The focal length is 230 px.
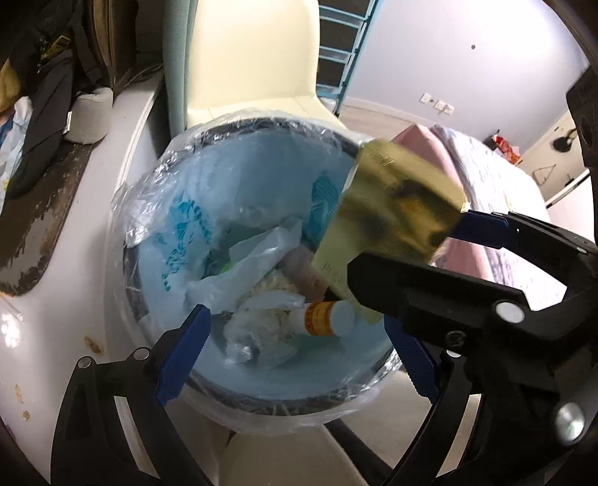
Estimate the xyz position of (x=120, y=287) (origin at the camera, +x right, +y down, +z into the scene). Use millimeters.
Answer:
(-111, 28, 112)

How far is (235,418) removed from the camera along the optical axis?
4.01 inches

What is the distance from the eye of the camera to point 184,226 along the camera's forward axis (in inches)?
7.83

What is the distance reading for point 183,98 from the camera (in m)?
0.373

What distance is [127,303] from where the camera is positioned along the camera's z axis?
0.360ft

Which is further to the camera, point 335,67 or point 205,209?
point 335,67

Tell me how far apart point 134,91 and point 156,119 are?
0.108 meters

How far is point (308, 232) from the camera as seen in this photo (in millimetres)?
316

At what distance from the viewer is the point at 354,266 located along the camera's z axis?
0.068 m

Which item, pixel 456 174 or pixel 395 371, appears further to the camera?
pixel 456 174

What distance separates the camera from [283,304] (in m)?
0.248

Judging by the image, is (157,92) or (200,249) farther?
(157,92)

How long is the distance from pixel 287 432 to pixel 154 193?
181mm

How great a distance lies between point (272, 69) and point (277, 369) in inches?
26.71

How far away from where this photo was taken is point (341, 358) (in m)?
0.180

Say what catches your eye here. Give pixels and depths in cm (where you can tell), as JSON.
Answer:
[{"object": "lined trash bin", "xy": [239, 123], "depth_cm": 18.1}, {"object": "orange pill bottle", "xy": [329, 318], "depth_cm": 22.3}, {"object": "cream chair", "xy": [254, 56], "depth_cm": 44.6}, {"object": "gold perfume carton", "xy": [396, 209], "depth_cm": 9.7}, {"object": "white desk", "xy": [93, 209]}]

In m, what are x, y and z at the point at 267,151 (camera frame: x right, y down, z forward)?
(-0.031, -0.093, 0.220)

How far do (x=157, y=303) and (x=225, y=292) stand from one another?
3.85 inches
